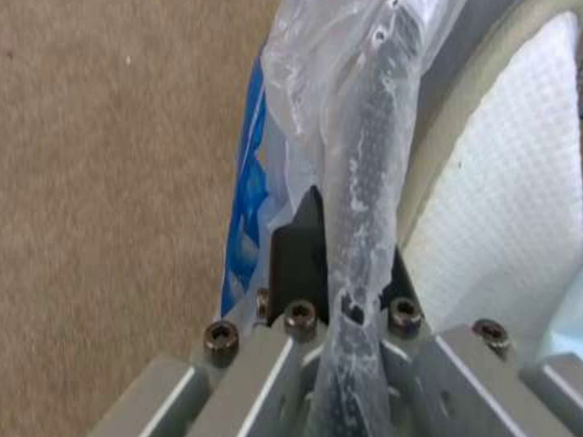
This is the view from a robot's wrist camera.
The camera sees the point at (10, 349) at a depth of 32.6 cm.
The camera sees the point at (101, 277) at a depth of 35.9 cm.
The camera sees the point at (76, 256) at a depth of 35.8 cm.
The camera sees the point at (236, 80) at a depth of 45.0 cm.
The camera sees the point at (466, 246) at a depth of 13.9 cm.
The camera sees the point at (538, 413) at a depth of 6.9 cm.
